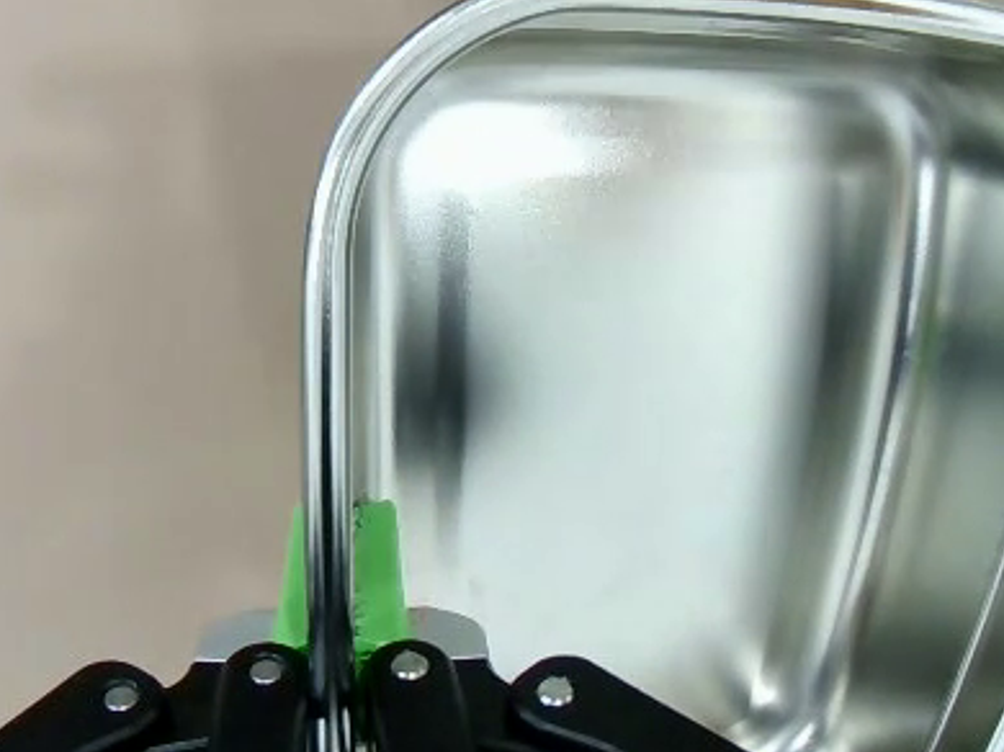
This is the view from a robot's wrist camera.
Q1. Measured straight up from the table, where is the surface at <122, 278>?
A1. It's 0.0 centimetres up.

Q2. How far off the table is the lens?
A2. The camera is at 32.8 centimetres.

